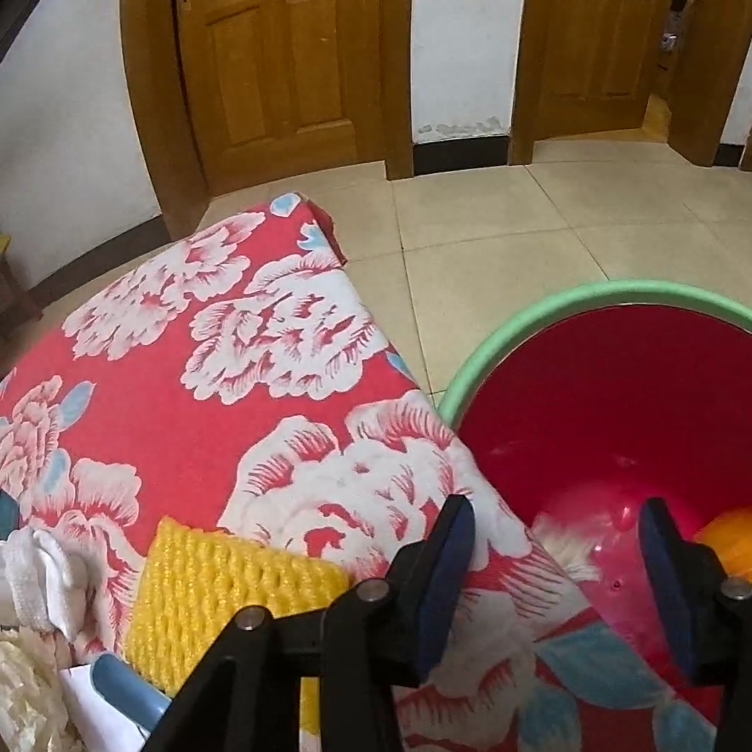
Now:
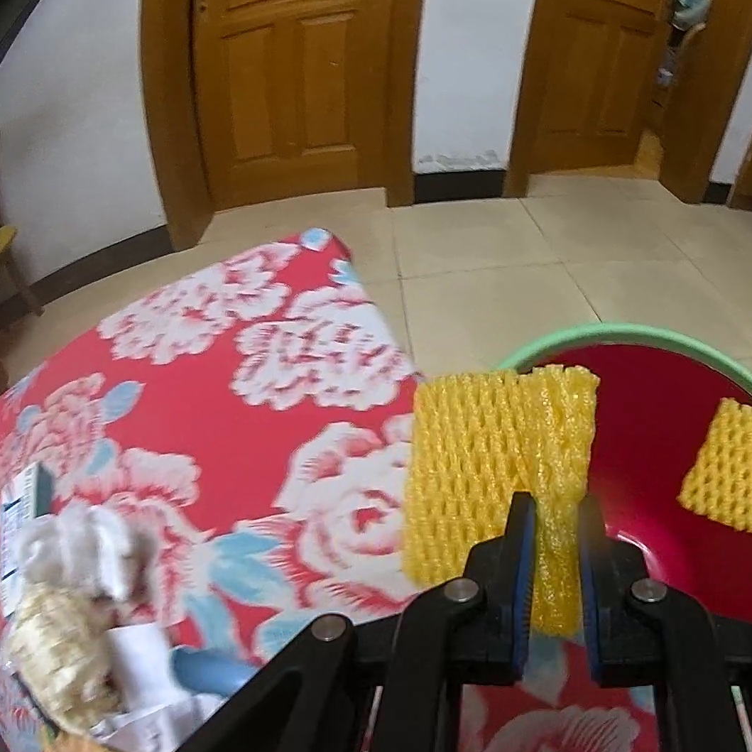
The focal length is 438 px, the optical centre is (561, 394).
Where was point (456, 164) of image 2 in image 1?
[457, 132]
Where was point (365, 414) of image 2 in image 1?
[323, 404]
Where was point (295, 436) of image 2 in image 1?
[242, 436]
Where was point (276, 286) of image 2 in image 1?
[237, 260]
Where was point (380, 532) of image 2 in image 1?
[337, 561]
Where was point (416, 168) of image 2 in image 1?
[415, 139]
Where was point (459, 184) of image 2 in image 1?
[461, 153]
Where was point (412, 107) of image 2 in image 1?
[407, 77]
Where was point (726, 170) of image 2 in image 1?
[737, 131]
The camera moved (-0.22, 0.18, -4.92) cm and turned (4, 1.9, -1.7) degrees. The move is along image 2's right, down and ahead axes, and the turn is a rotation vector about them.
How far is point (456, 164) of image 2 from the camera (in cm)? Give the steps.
Match in image 1: (457, 132)
Lens distortion: too large to triangulate
Depth: about 139.8 cm
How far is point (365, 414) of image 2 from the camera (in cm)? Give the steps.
Match in image 1: (323, 404)
Lens distortion: too large to triangulate
Depth: about 19.7 cm
